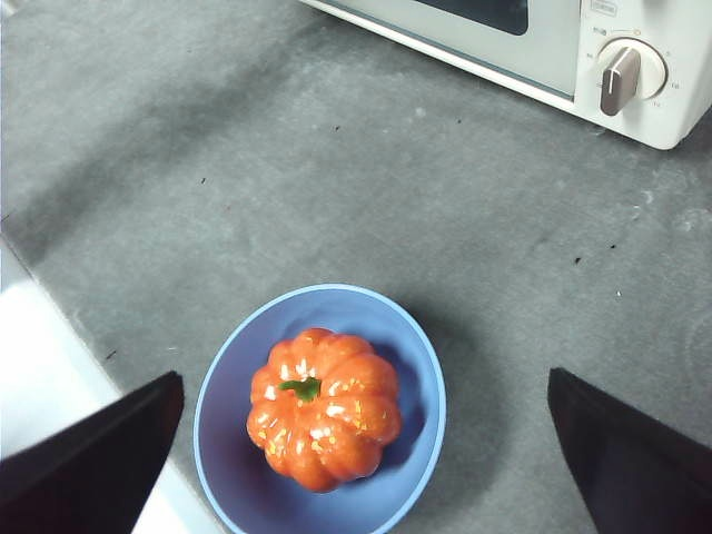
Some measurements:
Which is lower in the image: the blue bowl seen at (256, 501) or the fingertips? the blue bowl seen at (256, 501)
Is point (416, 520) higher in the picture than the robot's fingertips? no
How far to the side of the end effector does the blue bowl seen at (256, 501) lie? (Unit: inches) left 2.3 inches
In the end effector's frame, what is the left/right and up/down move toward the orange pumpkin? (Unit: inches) left 0.8 inches; down 3.4 inches
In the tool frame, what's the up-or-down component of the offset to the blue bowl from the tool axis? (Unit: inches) down 5.4 inches
